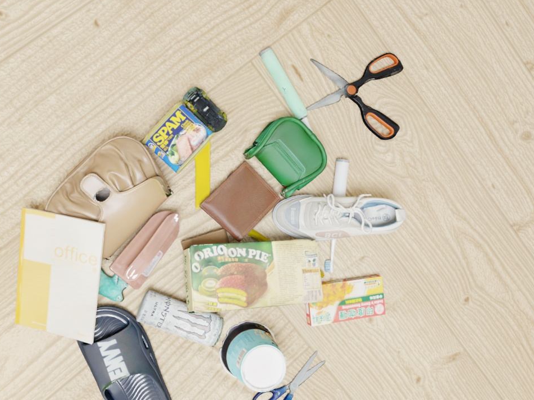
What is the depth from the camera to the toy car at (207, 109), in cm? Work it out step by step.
Edge pixels: (187, 91), (223, 127)
Real span parallel to the image plane: about 9.3 cm
Span in the image = sqrt((223 - 187)^2 + (127 - 91)^2) = 51 px
Focal length: about 520 px
Distance = focal length * real span / span in the image = 520 * 9.3 / 51 = 94.8 cm
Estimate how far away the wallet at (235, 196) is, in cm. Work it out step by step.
Edge pixels: (219, 224), (264, 179)
Real span parallel to the image plane: about 11.7 cm
Span in the image = sqrt((264 - 219)^2 + (224 - 179)^2) = 64 px
Distance = focal length * real span / span in the image = 520 * 11.7 / 64 = 95.1 cm
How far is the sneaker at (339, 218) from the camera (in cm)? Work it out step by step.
Edge pixels: (272, 218), (405, 214)
Real span parallel to the image plane: about 24.3 cm
Span in the image = sqrt((405 - 272)^2 + (218 - 214)^2) = 133 px
Distance = focal length * real span / span in the image = 520 * 24.3 / 133 = 95.0 cm
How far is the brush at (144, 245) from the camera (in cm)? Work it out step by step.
Edge pixels: (176, 212), (123, 280)
Real span parallel to the image plane: about 14.8 cm
Span in the image = sqrt((176 - 123)^2 + (280 - 212)^2) = 86 px
Distance = focal length * real span / span in the image = 520 * 14.8 / 86 = 89.5 cm
